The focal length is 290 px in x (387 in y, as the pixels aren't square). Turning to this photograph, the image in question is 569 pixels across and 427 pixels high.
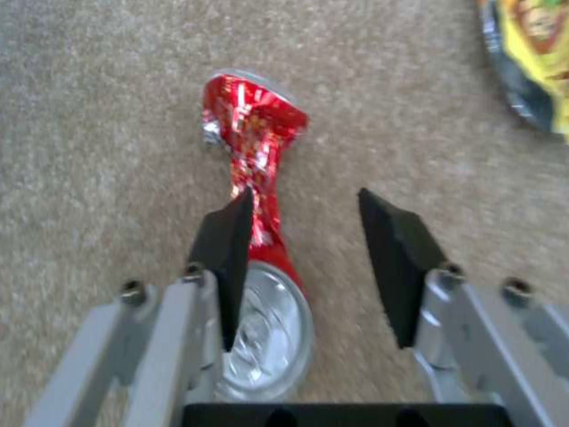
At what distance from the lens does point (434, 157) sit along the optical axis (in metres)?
0.157

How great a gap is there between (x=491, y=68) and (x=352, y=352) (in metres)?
0.151

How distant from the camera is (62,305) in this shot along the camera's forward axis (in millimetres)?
143

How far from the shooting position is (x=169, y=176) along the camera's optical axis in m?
0.159

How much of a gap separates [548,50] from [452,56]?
0.046 meters

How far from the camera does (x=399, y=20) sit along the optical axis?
182 millimetres

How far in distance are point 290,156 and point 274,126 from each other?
18 mm

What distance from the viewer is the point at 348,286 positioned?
0.141m

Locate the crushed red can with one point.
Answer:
(257, 195)

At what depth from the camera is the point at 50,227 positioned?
15.3 cm

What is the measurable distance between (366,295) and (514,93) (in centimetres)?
12.7

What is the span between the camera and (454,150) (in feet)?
0.519

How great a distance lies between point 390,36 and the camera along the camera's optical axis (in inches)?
7.05

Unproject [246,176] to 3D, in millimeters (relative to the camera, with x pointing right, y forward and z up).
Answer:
(-19, 146, 14)

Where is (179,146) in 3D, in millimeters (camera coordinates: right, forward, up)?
(-59, 163, 29)
